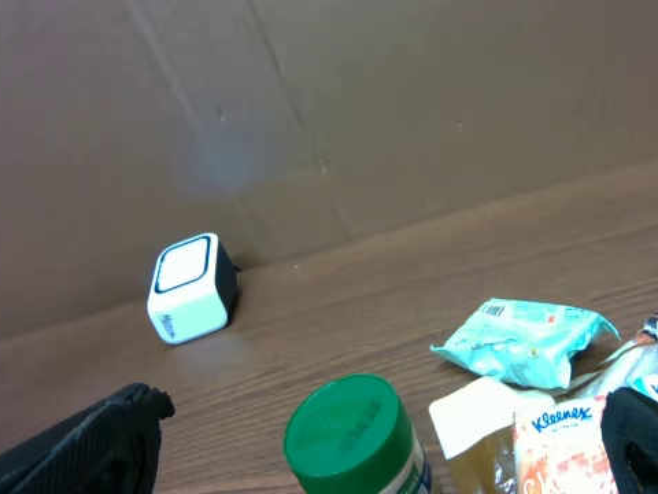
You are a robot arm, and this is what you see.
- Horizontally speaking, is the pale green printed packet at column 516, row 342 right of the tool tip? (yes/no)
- yes
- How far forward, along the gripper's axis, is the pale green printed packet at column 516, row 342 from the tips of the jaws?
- 18.8 cm
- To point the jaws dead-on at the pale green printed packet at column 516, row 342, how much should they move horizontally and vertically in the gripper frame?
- 8.7 cm right, 12.3 cm down
